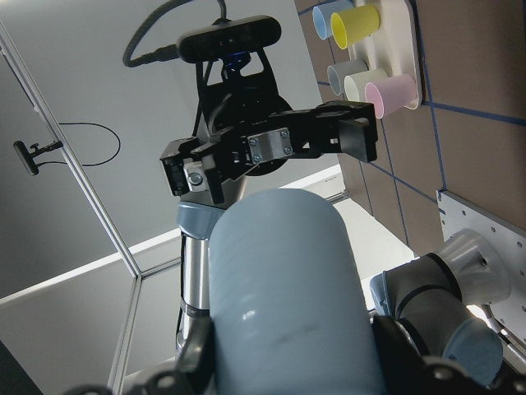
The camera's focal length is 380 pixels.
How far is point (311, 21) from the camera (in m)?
1.21
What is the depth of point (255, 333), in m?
0.13
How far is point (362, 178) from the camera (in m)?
1.35
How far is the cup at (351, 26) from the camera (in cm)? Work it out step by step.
Real size ≈ 10.1 cm
Opposite edges: (333, 32), (379, 17)
Size in pixels = √((379 − 333)² + (32 − 17)²) = 48 px
Distance = focal length × real size / size in pixels = 380 × 10.1 / 48 = 80.0 cm
